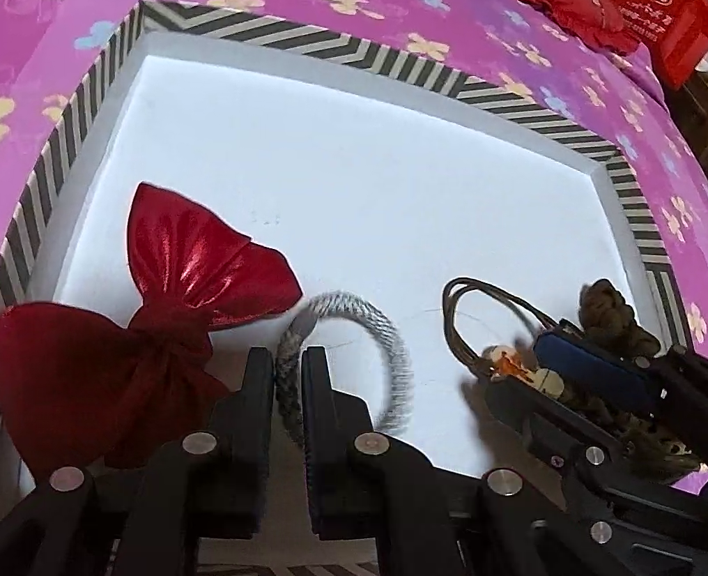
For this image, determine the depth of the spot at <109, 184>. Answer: approximately 14.6 cm
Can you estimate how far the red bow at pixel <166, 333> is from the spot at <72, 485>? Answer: approximately 5.9 cm
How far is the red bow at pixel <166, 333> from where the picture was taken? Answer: approximately 11.3 cm
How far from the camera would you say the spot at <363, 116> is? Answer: approximately 21.4 cm
